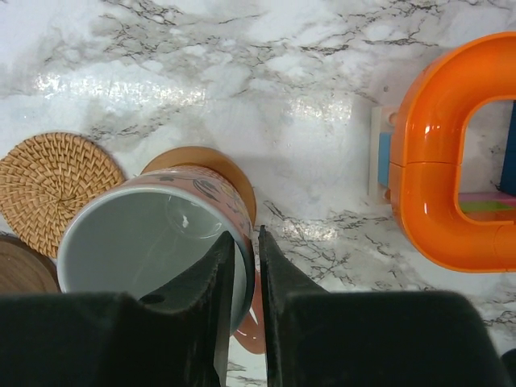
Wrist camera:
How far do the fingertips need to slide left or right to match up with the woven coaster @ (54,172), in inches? Estimate: 5.6 inches to the left.
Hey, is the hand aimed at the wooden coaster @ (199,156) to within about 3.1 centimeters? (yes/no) No
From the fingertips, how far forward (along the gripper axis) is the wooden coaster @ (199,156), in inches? About 3.2 inches.
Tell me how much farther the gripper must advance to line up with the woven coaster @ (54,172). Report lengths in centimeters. Estimated 7.8 centimeters.
